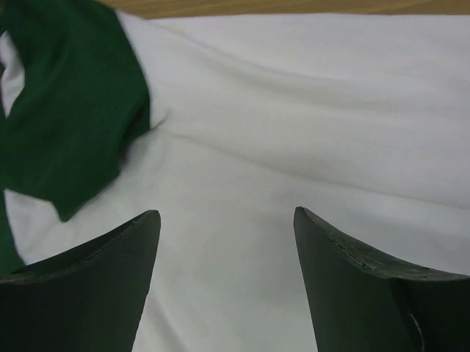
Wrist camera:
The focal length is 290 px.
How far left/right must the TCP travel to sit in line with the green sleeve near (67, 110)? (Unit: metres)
left: 0.162 m
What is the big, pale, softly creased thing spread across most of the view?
White fabric
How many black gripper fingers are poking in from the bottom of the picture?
There are two black gripper fingers.
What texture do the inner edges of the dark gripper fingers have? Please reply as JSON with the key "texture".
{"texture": "ridged"}
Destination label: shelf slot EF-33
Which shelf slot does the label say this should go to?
EF-33
